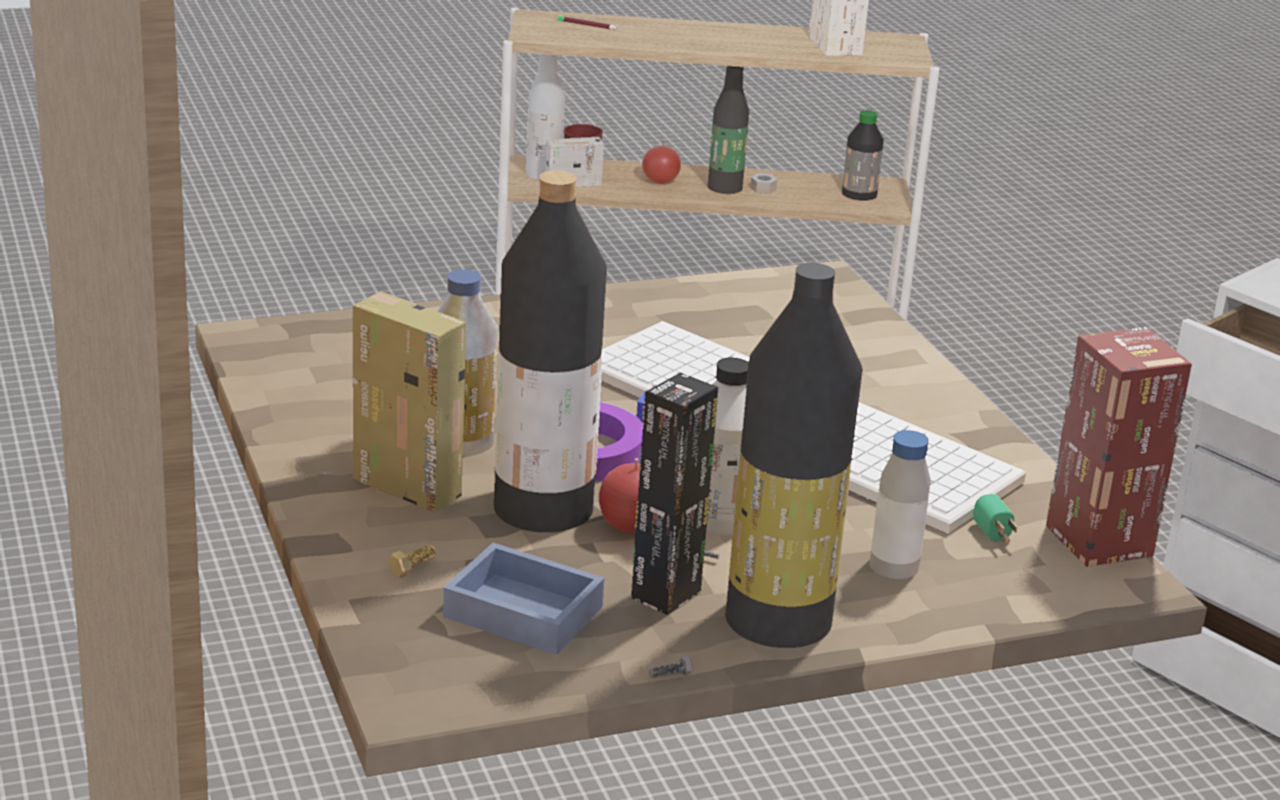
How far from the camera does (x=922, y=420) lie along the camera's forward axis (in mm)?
2076

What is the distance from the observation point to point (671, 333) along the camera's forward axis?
2.17m

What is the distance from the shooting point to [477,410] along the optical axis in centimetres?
194.3

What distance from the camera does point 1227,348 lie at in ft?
9.85

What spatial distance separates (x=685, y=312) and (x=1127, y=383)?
609 mm

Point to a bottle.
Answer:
(794, 470)

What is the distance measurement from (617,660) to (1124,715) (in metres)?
1.74

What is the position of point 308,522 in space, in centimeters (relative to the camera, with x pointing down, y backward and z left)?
(10.5, -184.3, 28.5)

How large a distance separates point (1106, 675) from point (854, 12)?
3.666ft

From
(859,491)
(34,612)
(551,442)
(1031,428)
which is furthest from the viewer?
(1031,428)

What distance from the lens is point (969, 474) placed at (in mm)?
1951

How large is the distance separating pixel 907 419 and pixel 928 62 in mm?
1499

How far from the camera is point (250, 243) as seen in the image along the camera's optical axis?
4.58 meters

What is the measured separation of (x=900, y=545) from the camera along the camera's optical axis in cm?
180.2

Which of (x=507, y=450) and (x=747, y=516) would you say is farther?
(x=507, y=450)

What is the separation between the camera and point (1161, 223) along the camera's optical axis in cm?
498.9

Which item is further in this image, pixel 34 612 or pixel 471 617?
pixel 34 612

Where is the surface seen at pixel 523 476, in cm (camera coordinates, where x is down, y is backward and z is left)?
(6.5, -182.9, 9.9)
